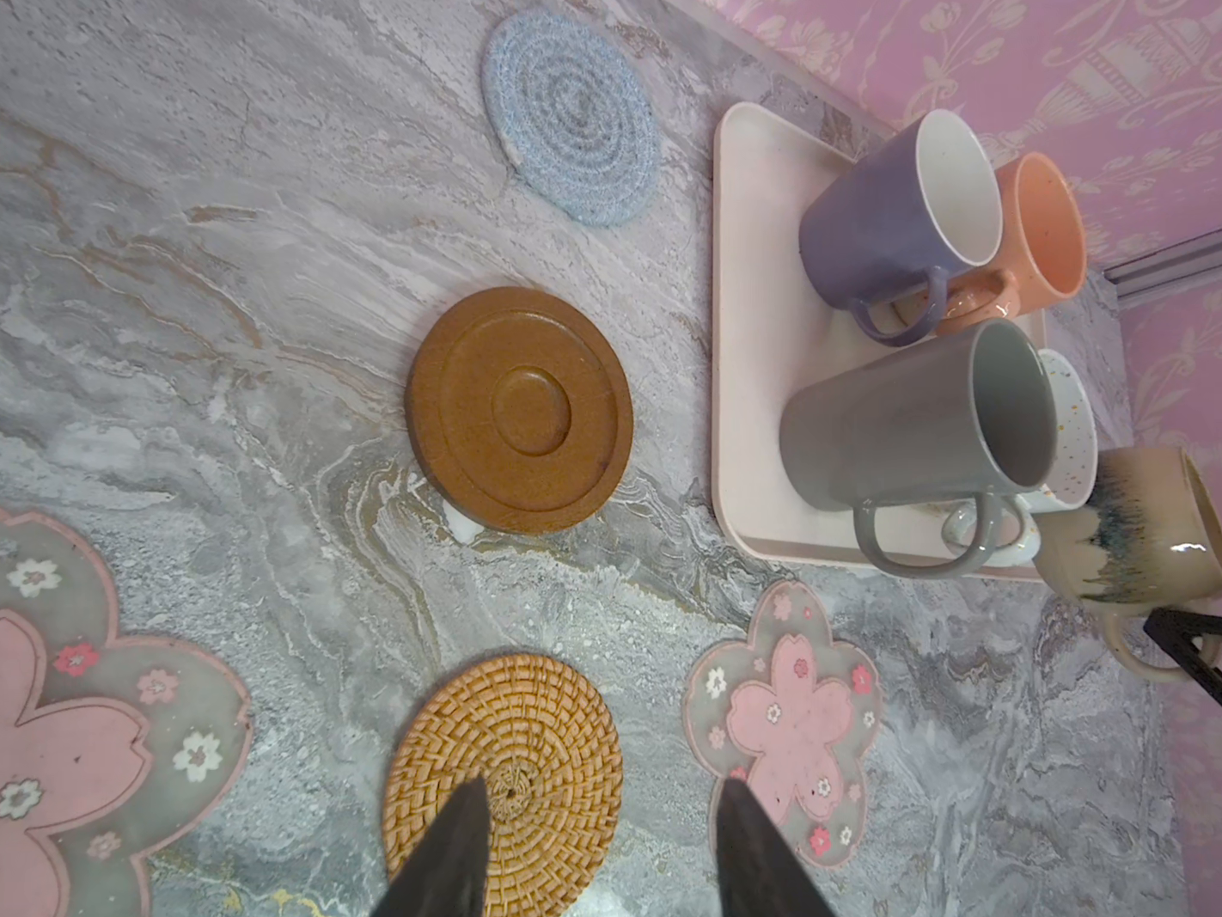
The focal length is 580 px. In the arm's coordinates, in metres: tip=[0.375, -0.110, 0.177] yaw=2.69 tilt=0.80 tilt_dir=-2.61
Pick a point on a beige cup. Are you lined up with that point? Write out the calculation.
Beige cup: at (1133, 556)
Where the gripper would land if it went straight down: (395, 679)
Offset right in the image ≈ 0.399 m
Offset up in the image ≈ 0.050 m
Image right, in the arm's axes = (cos(yaw), sin(yaw)) = (cos(2.69), sin(2.69)) = (-0.900, 0.436)
Image up, in the arm's axes = (-sin(yaw), cos(yaw)) = (-0.436, -0.900)
Move = offset right * image right + offset up * image up = 0.399 * (-0.900, 0.436) + 0.050 * (-0.436, -0.900) = (-0.381, 0.129) m
New position = tip + move = (0.375, -0.110) + (-0.381, 0.129) = (-0.006, 0.019) m
Length of the move = sqrt((-0.381)^2 + 0.129^2) = 0.402 m
Lined up (within 0.02 m)? 0.402 >= 0.02, so no
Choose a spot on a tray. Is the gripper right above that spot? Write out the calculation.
Tray: at (784, 341)
Where the gripper would land if it went straight down: (395, 679)
Offset right in the image ≈ 0.228 m
Offset up in the image ≈ 0.179 m
Image right, in the arm's axes = (cos(yaw), sin(yaw)) = (cos(2.69), sin(2.69)) = (-0.900, 0.436)
Image up, in the arm's axes = (-sin(yaw), cos(yaw)) = (-0.436, -0.900)
Move = offset right * image right + offset up * image up = 0.228 * (-0.900, 0.436) + 0.179 * (-0.436, -0.900) = (-0.283, -0.062) m
New position = tip + move = (0.375, -0.110) + (-0.283, -0.062) = (0.092, -0.172) m
Length of the move = sqrt((-0.283)^2 + (-0.062)^2) = 0.290 m
Lined up (within 0.02 m)? 0.290 >= 0.02, so no
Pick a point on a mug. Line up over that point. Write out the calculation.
Mug: at (932, 423)
Where the gripper would land if it went straight down: (395, 679)
Offset right in the image ≈ 0.220 m
Offset up in the image ≈ 0.106 m
Image right, in the arm's axes = (cos(yaw), sin(yaw)) = (cos(2.69), sin(2.69)) = (-0.900, 0.436)
Image up, in the arm's axes = (-sin(yaw), cos(yaw)) = (-0.436, -0.900)
Move = offset right * image right + offset up * image up = 0.220 * (-0.900, 0.436) + 0.106 * (-0.436, -0.900) = (-0.244, 0.001) m
New position = tip + move = (0.375, -0.110) + (-0.244, 0.001) = (0.131, -0.109) m
Length of the move = sqrt((-0.244)^2 + 0.001^2) = 0.244 m
Lined up before the move (within 0.02 m)? 0.244 >= 0.02, so no
